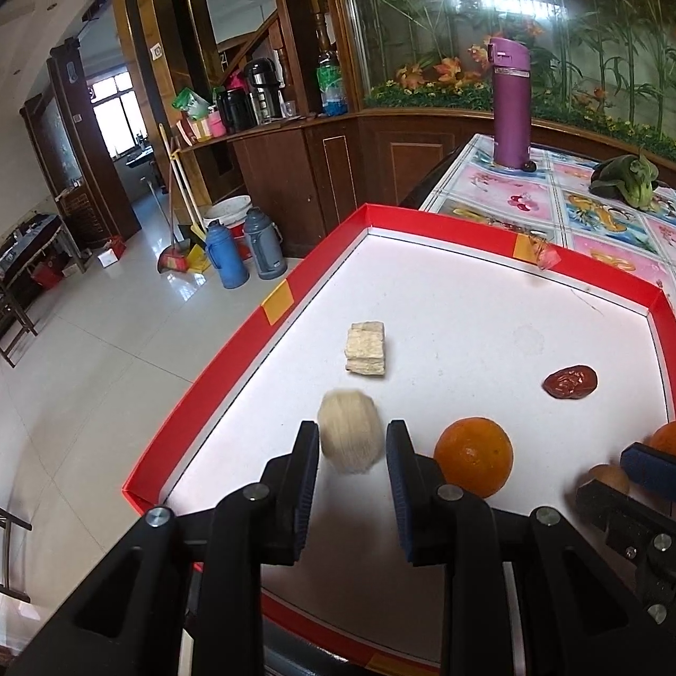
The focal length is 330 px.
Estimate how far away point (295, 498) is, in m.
0.077
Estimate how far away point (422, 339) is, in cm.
18.4
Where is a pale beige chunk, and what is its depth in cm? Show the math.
Position in the image: (363, 348)
Edge pixels: (364, 322), (364, 374)
Size in the image = 374 - 322 = 52 px
Physical size ≈ 2.6 cm
Distance = focal length × physical size / size in the image = 330 × 2.6 / 52 = 16.5 cm
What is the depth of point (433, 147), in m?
1.122
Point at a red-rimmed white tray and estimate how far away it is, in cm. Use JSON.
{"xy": [479, 324], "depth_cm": 18.8}
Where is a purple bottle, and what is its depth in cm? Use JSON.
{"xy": [508, 156], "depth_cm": 40.8}
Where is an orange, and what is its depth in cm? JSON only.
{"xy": [473, 453], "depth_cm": 10.8}
